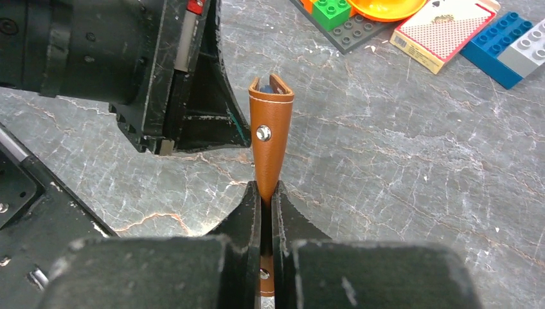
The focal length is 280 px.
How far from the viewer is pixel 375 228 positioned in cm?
25.5

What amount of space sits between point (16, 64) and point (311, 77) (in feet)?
0.85

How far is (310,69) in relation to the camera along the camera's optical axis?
0.32m

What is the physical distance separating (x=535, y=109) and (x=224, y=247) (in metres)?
0.38

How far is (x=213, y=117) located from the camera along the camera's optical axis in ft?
0.63

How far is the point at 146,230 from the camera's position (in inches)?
10.67

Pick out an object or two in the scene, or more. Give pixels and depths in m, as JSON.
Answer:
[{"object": "card holder", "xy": [270, 138], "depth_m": 0.112}]

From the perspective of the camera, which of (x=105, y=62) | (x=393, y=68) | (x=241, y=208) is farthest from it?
(x=393, y=68)

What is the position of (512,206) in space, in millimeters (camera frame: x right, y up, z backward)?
(221, -47, -252)

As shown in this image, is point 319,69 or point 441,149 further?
point 319,69

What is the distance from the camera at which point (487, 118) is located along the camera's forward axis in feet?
0.93

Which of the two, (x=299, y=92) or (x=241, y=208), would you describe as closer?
(x=241, y=208)

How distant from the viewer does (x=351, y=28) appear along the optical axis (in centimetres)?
32.0

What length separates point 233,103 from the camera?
0.20 meters

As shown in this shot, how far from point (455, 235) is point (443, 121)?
114 mm

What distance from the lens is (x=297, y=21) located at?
1.132ft

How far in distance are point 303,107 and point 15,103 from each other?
0.35 metres

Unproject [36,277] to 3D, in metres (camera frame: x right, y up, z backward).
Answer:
(-0.220, -0.114, -0.258)
